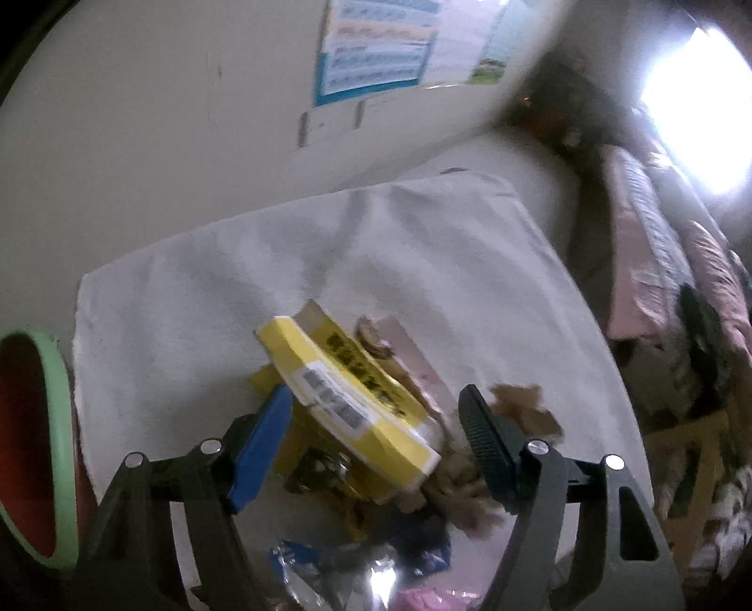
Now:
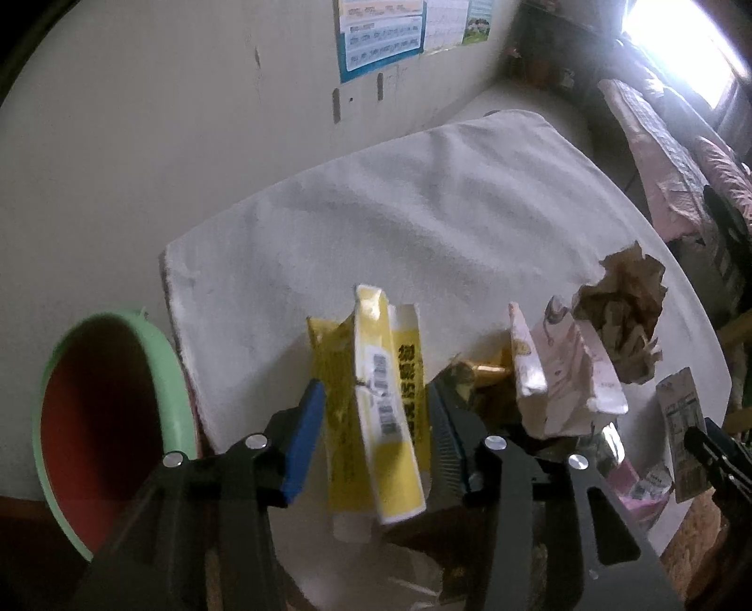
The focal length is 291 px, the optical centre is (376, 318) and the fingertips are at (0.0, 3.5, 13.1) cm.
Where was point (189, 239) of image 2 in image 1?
[96, 279]
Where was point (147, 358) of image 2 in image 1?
[46, 387]
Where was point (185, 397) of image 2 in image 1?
[69, 432]
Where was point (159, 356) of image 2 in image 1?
[55, 388]
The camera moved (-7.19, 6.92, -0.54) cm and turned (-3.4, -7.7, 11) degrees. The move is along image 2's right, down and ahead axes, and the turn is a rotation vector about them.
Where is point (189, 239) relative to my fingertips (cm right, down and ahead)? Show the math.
Same point in image 1: (96, 279)
Lens distortion: too large to triangulate
Estimated depth ≈ 21.2 cm
Right of the camera ≈ -16.7 cm
Down from the camera ≈ -7.0 cm
Offset = (right, down, depth) - fingertips = (-16.7, -7.0, 21.2) - (0.0, 3.5, 13.1) = (-16.7, -10.5, 8.1) cm
Between the fingers? no
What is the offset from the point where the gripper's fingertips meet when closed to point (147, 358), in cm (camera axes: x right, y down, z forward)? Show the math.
Same point in image 1: (46, 387)
Lens distortion: too large to triangulate
Estimated depth ≈ 14.0 cm
Right of the camera ≈ -14.5 cm
Down from the camera ≈ 2.5 cm
Offset = (right, down, depth) - fingertips = (-14.5, 2.5, 14.0) - (0.0, 3.5, 13.1) = (-14.5, -1.0, 0.9) cm
Between the fingers? no
